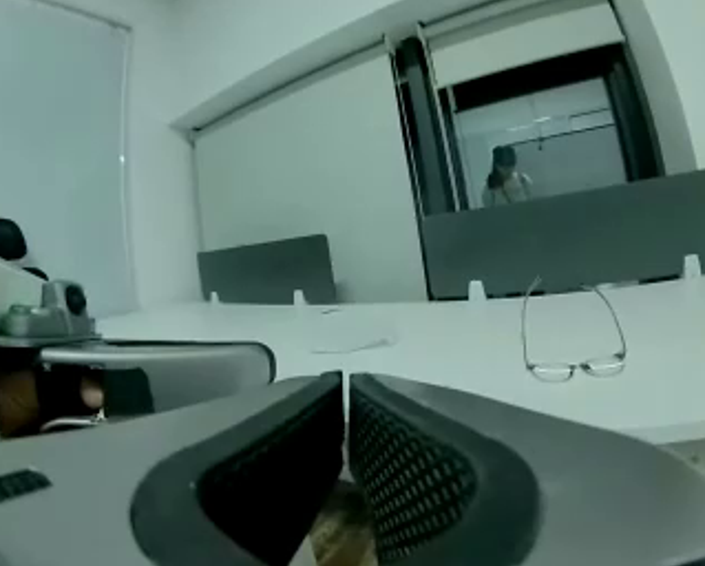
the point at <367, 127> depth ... 49.1in
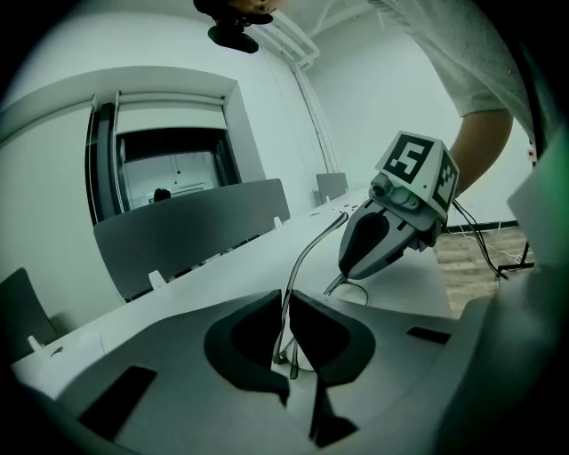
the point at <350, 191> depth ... 61.7in
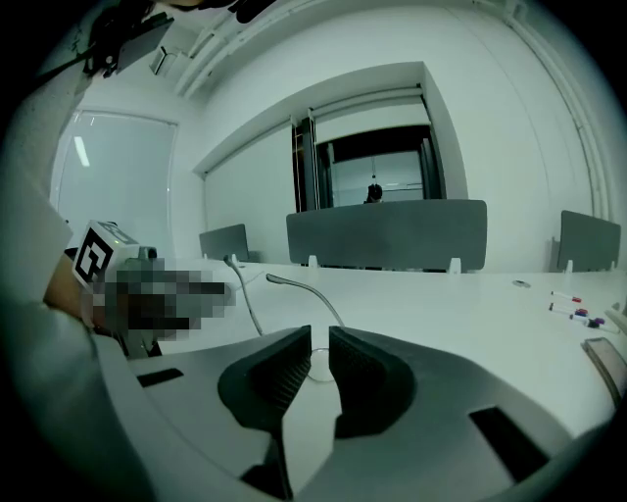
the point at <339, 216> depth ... 23.4in
